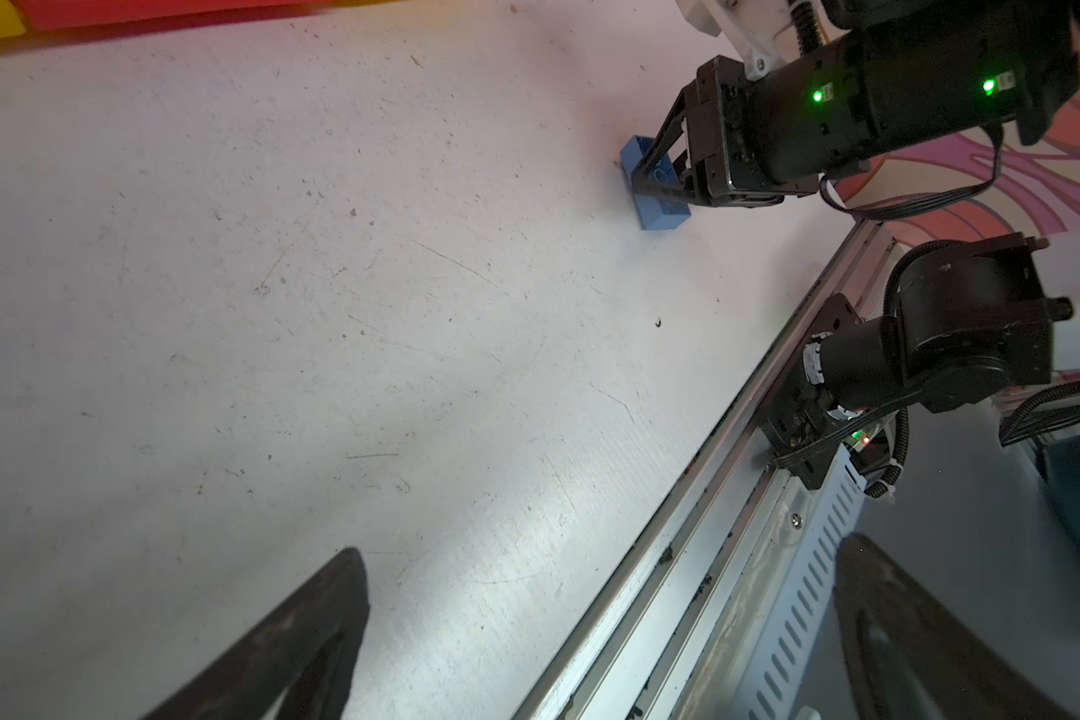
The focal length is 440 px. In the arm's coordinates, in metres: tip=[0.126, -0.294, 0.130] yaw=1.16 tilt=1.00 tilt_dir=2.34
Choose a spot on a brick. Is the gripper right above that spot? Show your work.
Brick: at (659, 213)
Going straight down, the gripper lands at: (431, 561)
Error right in the image ≈ 0.127 m
Error up in the image ≈ 0.206 m
Image right, in the arm's axes = (cos(yaw), sin(yaw)) = (cos(1.16), sin(1.16)) = (0.399, 0.917)
Image up, in the arm's axes = (-sin(yaw), cos(yaw)) = (-0.917, 0.399)
Move = error right × image right + error up × image up = 0.127 × (0.399, 0.917) + 0.206 × (-0.917, 0.399) = (-0.138, 0.199) m
Target = tip + move = (0.126, -0.294) + (-0.138, 0.199) = (-0.012, -0.095) m
Length of the move = √((-0.138)² + 0.199²) = 0.242 m
Lined up (within 0.02 m)? 0.242 ≥ 0.02, so no
